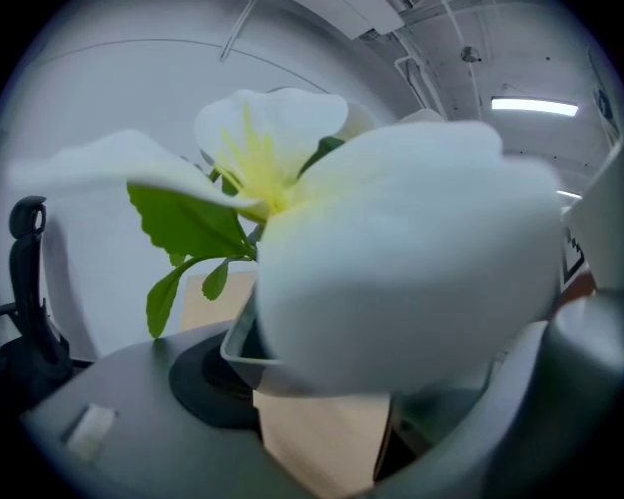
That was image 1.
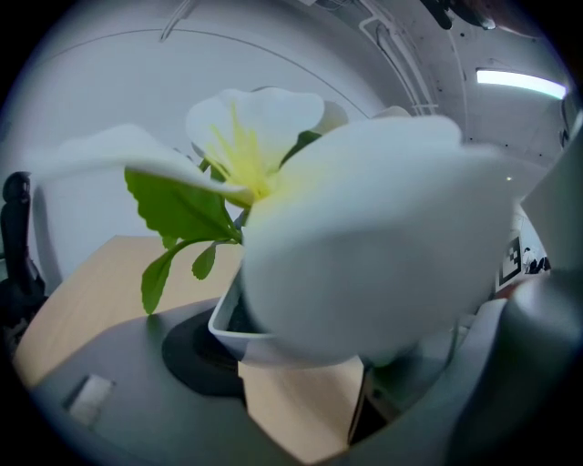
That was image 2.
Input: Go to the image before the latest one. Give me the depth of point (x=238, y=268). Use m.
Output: 0.806 m
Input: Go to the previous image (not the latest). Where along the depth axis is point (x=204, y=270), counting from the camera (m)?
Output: 0.699 m
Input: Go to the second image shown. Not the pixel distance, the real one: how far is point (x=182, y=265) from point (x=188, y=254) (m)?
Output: 0.088 m
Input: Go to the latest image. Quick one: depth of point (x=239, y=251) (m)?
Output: 0.653 m
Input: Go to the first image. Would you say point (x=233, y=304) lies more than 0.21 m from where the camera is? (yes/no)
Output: Yes
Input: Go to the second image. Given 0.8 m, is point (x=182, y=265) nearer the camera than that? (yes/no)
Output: Yes
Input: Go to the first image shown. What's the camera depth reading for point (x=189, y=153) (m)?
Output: 0.523 m
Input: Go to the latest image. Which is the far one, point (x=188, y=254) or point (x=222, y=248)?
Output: Point (x=222, y=248)
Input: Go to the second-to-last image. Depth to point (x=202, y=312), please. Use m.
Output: 0.411 m
